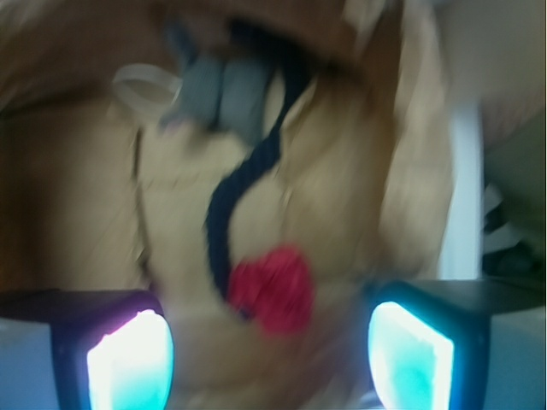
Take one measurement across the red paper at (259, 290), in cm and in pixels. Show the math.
Physical span ≈ 5.6 cm
Edges: (228, 290), (313, 290)
Span in pixels = 313 - 228 = 85 px
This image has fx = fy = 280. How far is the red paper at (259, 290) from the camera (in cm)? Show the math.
Depth = focal length * physical span / span in pixels = 280 * 5.6 / 85 = 18.4 cm
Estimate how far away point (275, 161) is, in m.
0.198
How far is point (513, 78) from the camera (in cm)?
15.1
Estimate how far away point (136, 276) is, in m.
0.196
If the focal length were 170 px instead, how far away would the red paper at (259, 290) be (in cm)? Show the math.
Depth = focal length * physical span / span in pixels = 170 * 5.6 / 85 = 11.2 cm
